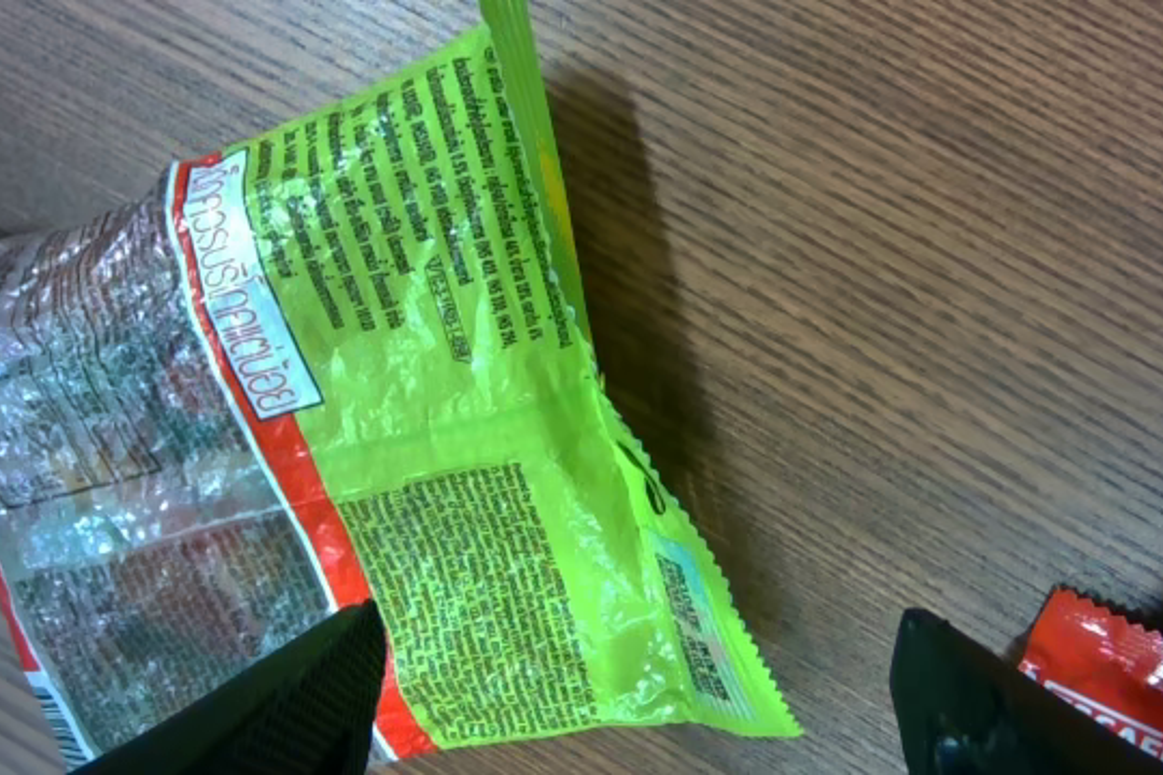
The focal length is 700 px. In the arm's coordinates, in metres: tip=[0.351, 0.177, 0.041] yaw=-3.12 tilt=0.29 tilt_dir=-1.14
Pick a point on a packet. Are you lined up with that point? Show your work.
Packet: at (287, 420)
Going straight down, the gripper lands at: (657, 551)
Error right in the picture ≈ -0.067 m
Error up in the picture ≈ 0.022 m
Picture right, in the arm's axes = (cos(yaw), sin(yaw)) = (cos(-3.12), sin(-3.12)) = (-1.000, -0.022)
Picture up, in the arm's axes = (-sin(yaw), cos(yaw)) = (0.022, -1.000)
Move = error right * picture right + error up * picture up = -0.067 * (-1.000, -0.022) + 0.022 * (0.022, -1.000) = (0.067, -0.021) m
New position = tip + move = (0.351, 0.177) + (0.067, -0.021) = (0.418, 0.156) m
Distance to move = sqrt(0.067^2 + (-0.021)^2) = 0.070 m
Lined up (within 0.02 m)? 0.070 >= 0.02, so no
